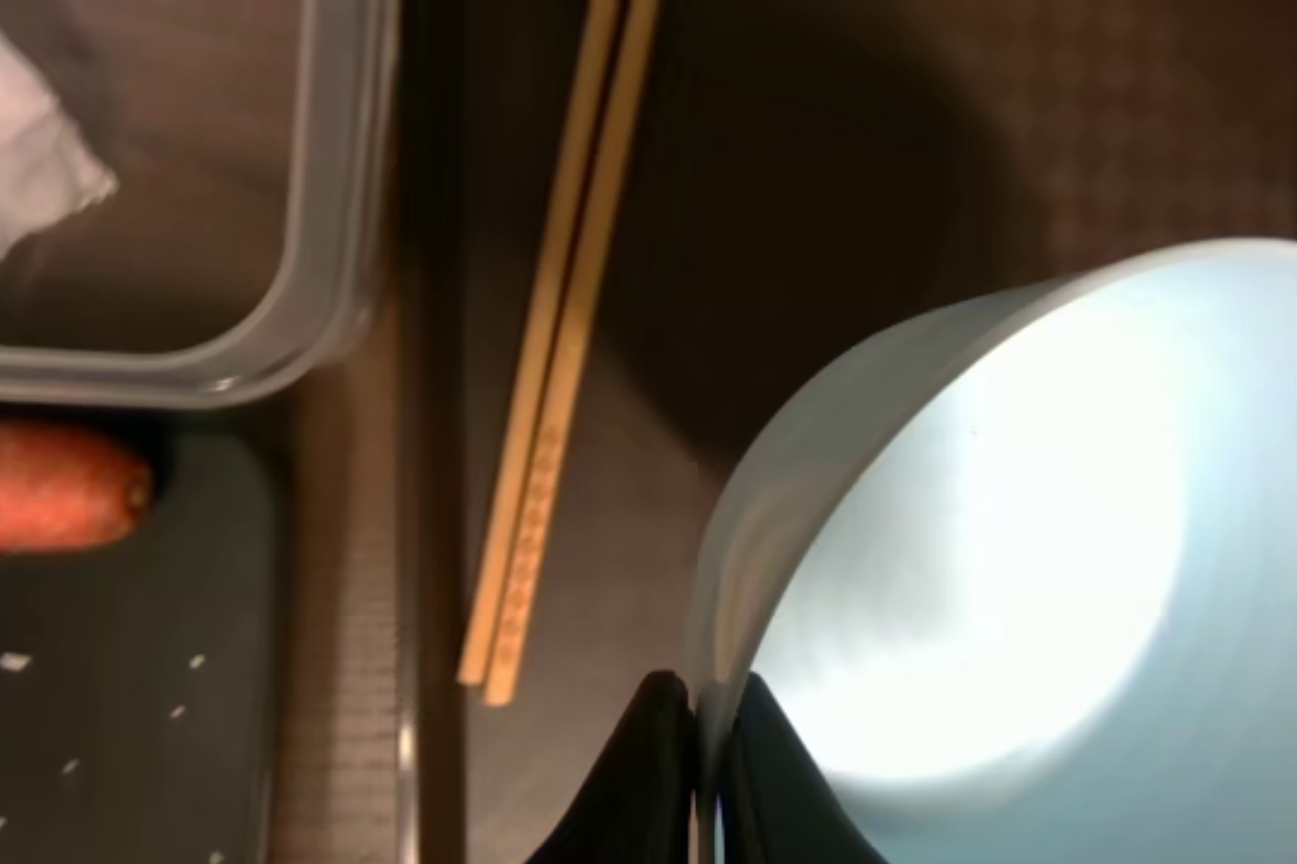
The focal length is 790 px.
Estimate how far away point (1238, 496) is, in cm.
12.5
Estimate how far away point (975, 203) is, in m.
0.23
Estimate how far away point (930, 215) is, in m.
0.23
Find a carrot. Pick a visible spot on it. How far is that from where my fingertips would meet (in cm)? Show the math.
Where the fingertips would meet: at (694, 710), depth ≈ 9.5 cm
Carrot: at (37, 484), depth ≈ 15.8 cm
Ahead = object depth − fingertip depth = 15.8 − 9.5 = 6.3 cm
Right of the fingertips ≈ -13.5 cm
Down from the fingertips ≈ -2.3 cm
Straight-line distance = √(ahead² + right² + down²) = √(6.3² + (-13.5)² + (-2.3)²) = 15.1 cm
